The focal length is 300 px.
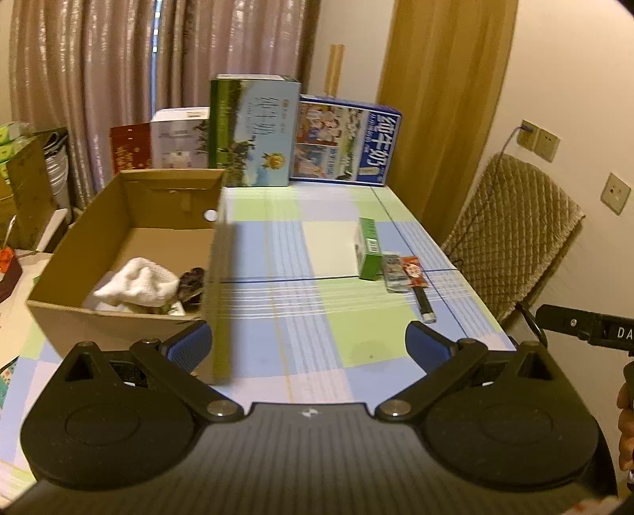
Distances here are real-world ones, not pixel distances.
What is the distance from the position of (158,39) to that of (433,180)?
1436mm

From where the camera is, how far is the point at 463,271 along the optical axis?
1.014m

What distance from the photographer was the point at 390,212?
0.719 m

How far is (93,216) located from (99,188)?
141.7 centimetres

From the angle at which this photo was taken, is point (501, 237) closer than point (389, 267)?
No

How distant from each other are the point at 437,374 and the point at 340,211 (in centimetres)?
62.8

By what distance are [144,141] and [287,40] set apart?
3.621ft

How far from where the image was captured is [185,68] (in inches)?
47.41

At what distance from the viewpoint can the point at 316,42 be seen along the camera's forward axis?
1.223 metres

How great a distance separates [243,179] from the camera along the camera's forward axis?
0.706 metres

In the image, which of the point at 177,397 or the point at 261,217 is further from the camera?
the point at 261,217

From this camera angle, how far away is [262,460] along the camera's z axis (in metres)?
0.045

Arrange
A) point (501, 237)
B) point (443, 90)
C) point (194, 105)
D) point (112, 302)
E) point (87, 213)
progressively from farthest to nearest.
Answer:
point (194, 105) > point (501, 237) > point (443, 90) > point (87, 213) > point (112, 302)

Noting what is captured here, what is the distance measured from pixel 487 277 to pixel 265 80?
918 millimetres

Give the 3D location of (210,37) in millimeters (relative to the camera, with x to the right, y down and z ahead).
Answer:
(-504, -1081, 1145)

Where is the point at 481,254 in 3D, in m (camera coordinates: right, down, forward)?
(0.613, 0.013, 0.928)

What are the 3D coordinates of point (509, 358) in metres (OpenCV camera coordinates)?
(0.065, 0.035, 0.076)

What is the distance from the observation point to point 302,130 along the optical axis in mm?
701

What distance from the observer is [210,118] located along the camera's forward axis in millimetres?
585

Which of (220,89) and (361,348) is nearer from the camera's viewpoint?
(361,348)

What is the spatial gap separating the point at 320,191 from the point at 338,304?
0.383 meters

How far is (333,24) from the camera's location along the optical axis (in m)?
1.000

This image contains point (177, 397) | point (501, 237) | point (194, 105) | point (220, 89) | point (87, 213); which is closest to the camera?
point (177, 397)
